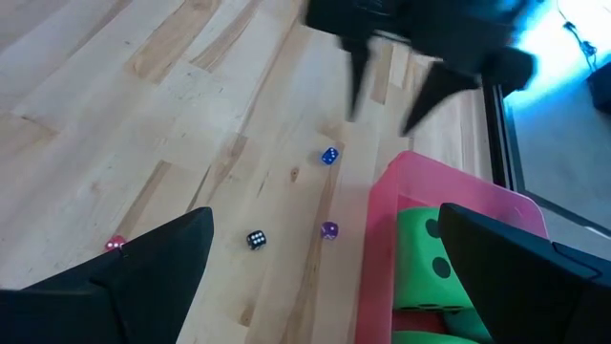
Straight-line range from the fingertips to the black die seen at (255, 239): 18 centimeters.
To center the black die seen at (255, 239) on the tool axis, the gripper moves 5 centimeters left and 10 centimeters down.
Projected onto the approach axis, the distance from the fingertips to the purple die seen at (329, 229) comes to 17 centimeters.
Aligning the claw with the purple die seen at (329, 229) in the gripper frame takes 2 centimeters right and 11 centimeters down.
